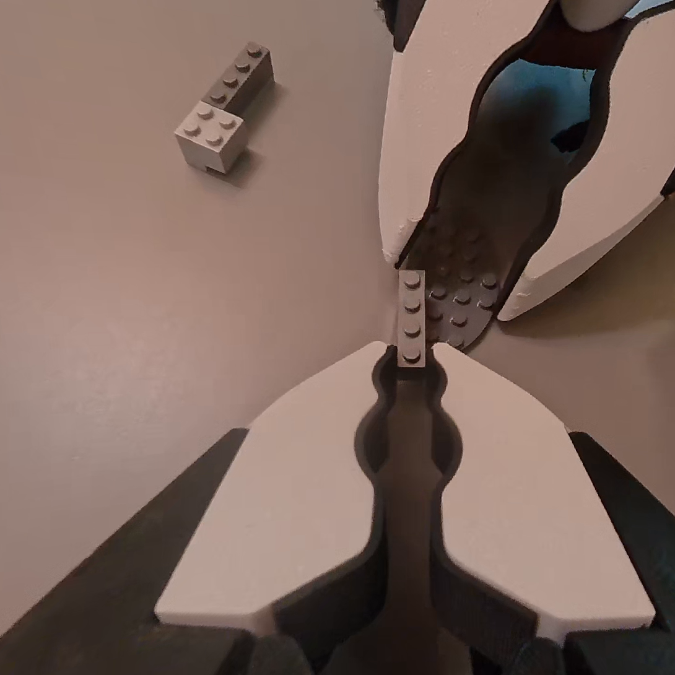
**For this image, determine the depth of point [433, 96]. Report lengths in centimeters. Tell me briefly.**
From the lens, point [433, 96] is about 13.3 cm away.

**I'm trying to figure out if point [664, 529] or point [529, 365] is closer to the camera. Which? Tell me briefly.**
Out of point [664, 529] and point [529, 365], closest to the camera is point [664, 529].

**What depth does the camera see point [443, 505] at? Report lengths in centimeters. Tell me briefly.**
Seen from the camera, point [443, 505] lies at a depth of 7.4 cm.

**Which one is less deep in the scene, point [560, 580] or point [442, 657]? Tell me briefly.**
Measured from the camera, the closer of point [560, 580] and point [442, 657] is point [560, 580].

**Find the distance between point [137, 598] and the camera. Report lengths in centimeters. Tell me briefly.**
The camera is separated from point [137, 598] by 6.6 cm.

